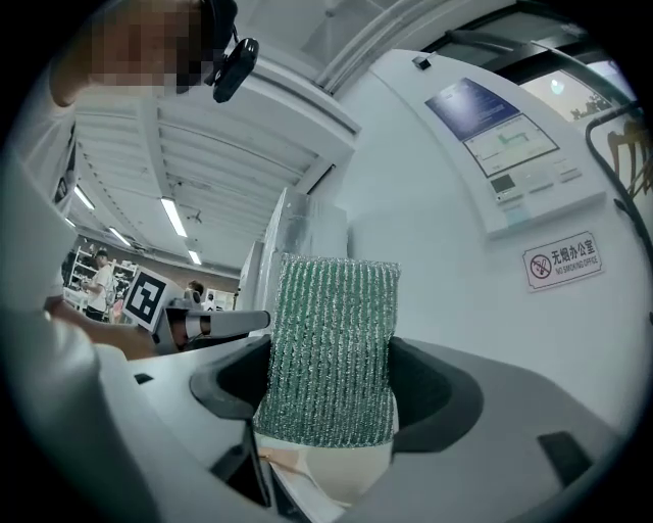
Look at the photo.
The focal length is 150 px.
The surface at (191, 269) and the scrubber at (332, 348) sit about 562 centimetres from each other.
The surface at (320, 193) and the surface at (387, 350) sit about 148 centimetres from each other.
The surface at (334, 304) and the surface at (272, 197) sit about 215 centimetres from each other.
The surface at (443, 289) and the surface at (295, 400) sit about 54 centimetres from each other.
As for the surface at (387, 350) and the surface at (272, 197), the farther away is the surface at (272, 197).
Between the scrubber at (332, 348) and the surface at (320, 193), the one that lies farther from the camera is the surface at (320, 193).
